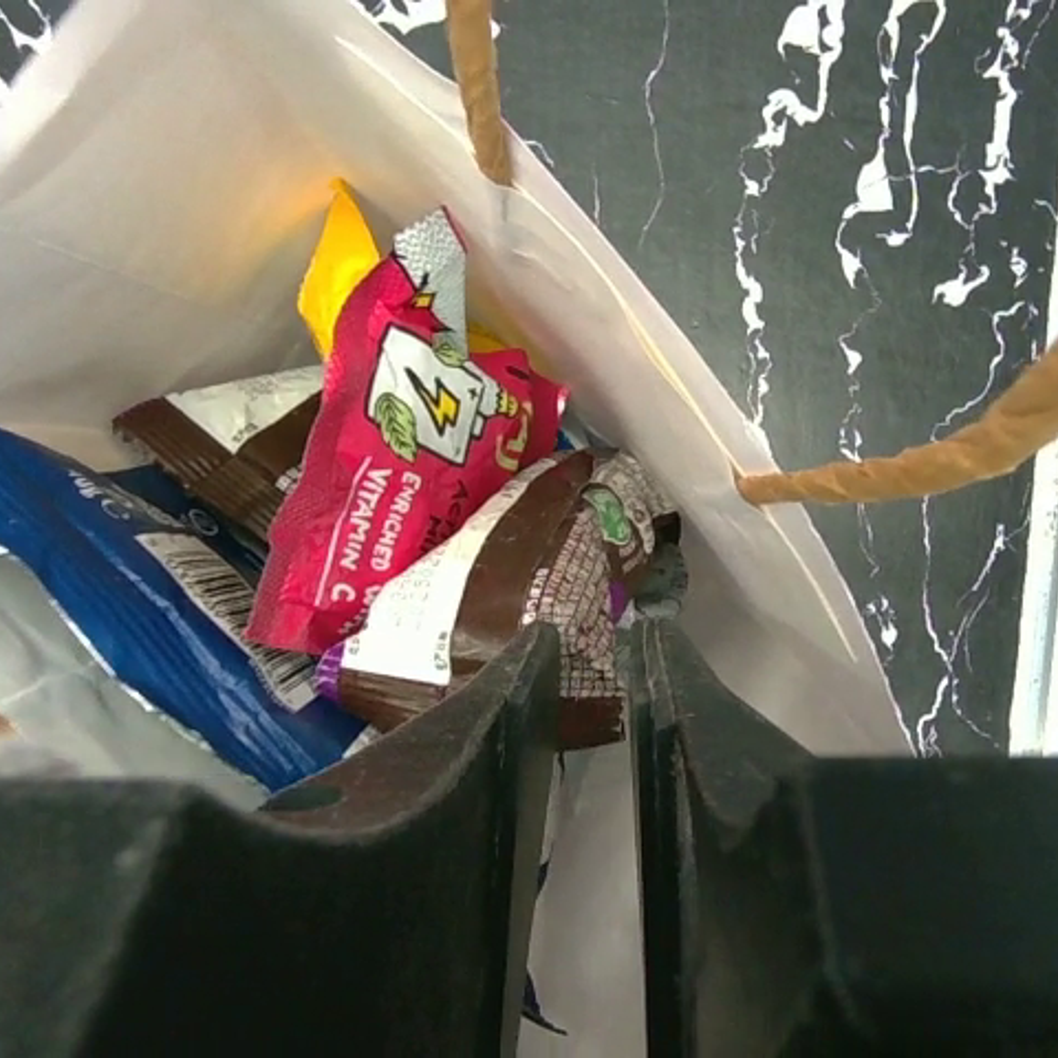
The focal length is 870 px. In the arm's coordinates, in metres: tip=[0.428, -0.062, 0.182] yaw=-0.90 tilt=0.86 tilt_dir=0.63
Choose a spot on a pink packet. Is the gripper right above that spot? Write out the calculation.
Pink packet: at (424, 430)
Where the gripper would land: (595, 632)
Offset right in the image ≈ -0.033 m
Offset up in the image ≈ 0.037 m
Image right, in the arm's axes = (cos(yaw), sin(yaw)) = (cos(-0.90), sin(-0.90)) = (0.622, -0.783)
Image up, in the arm's axes = (-sin(yaw), cos(yaw)) = (0.783, 0.622)
Move = offset right * image right + offset up * image up = -0.033 * (0.622, -0.783) + 0.037 * (0.783, 0.622) = (0.008, 0.049) m
Goal = tip + move = (0.428, -0.062) + (0.008, 0.049) = (0.436, -0.013) m
Distance to move = sqrt(0.008^2 + 0.049^2) = 0.050 m
Lined up (within 0.02 m)? 0.050 >= 0.02, so no
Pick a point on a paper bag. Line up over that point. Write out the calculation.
Paper bag: at (128, 219)
Where the gripper would land: (595, 632)
Offset right in the image ≈ -0.075 m
Offset up in the image ≈ 0.067 m
Image right, in the arm's axes = (cos(yaw), sin(yaw)) = (cos(-0.90), sin(-0.90)) = (0.622, -0.783)
Image up, in the arm's axes = (-sin(yaw), cos(yaw)) = (0.783, 0.622)
Move = offset right * image right + offset up * image up = -0.075 * (0.622, -0.783) + 0.067 * (0.783, 0.622) = (0.006, 0.100) m
Goal = tip + move = (0.428, -0.062) + (0.006, 0.100) = (0.434, 0.038) m
Distance to move = sqrt(0.006^2 + 0.100^2) = 0.100 m
Lined up to begin with (within 0.02 m)? 0.100 >= 0.02, so no
